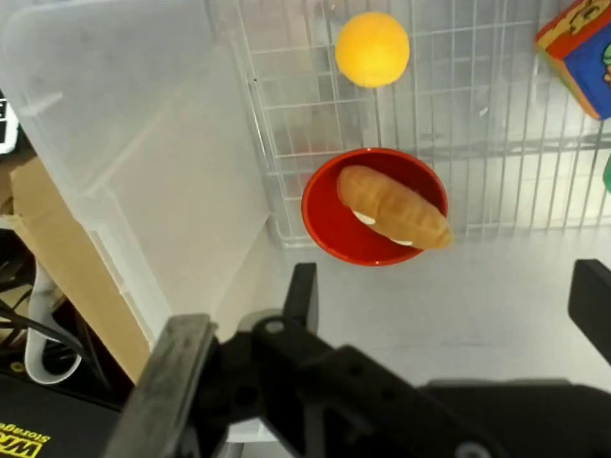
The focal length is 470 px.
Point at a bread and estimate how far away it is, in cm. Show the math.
Pixel: (389, 207)
Opposite edges: (339, 178), (449, 244)
Span in the image = √((449 - 339)² + (244 - 178)²) = 128 px
Actual span ≈ 14.6 cm
Depth = focal length × actual span / span in the image = 470 × 14.6 / 128 = 53.6 cm
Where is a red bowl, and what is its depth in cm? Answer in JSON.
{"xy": [341, 234], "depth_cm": 55.6}
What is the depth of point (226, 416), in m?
0.114
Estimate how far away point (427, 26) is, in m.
0.455
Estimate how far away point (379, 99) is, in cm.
49.9
